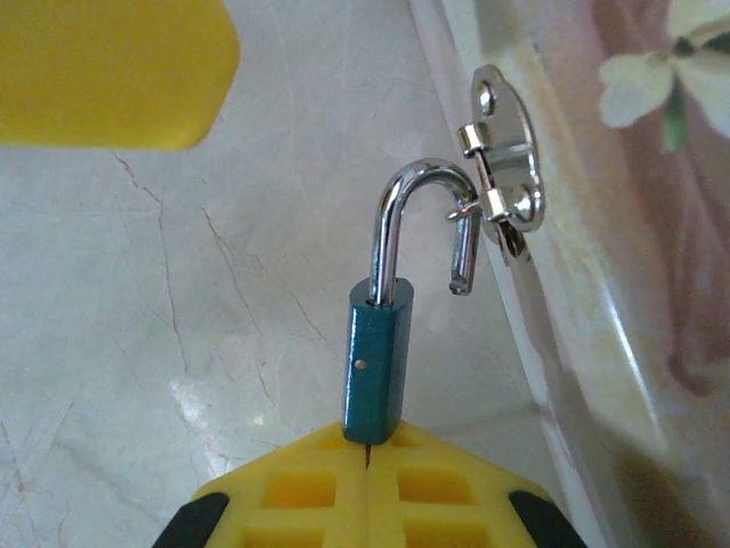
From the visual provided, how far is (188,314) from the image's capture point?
0.477 feet

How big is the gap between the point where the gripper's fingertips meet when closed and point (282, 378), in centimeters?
4.9

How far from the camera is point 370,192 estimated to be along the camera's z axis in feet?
0.465

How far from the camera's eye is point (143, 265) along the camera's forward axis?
15.2 centimetres

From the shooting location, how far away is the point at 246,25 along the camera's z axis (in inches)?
6.44

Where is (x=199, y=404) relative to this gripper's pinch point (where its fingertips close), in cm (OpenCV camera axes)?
(-5.1, 0.5, 4.6)

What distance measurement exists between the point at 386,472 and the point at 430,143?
0.103m

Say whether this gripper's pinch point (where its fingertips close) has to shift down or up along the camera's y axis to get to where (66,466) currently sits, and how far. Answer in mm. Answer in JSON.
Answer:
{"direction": "down", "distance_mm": 26}

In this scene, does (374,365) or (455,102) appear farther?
(455,102)

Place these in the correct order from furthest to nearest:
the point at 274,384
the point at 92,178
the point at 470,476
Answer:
1. the point at 92,178
2. the point at 274,384
3. the point at 470,476

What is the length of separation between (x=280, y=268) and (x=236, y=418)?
0.156 ft

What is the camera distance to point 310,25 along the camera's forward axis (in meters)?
0.158

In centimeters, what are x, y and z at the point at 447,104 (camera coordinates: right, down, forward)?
(2.8, -5.4, 14.2)

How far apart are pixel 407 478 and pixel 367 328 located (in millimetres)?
25

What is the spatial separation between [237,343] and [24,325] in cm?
8.2

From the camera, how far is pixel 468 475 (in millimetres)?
68

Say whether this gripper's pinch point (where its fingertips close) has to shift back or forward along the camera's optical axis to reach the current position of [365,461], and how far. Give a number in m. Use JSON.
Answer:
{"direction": "back", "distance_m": 0.020}

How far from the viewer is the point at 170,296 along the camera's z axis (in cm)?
14.8

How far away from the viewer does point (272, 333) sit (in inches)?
5.46

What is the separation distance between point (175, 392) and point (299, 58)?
0.120 metres

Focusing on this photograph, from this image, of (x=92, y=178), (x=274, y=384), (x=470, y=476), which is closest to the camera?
(x=470, y=476)

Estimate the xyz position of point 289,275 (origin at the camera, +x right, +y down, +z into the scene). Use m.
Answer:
(-0.022, 0.000, 0.141)

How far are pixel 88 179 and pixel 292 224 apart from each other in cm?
8.3

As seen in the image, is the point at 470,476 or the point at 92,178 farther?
the point at 92,178

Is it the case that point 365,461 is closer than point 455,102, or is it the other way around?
point 365,461

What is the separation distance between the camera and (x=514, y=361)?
124 mm

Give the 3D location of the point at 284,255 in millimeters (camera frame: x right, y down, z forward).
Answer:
(-24, -7, 143)
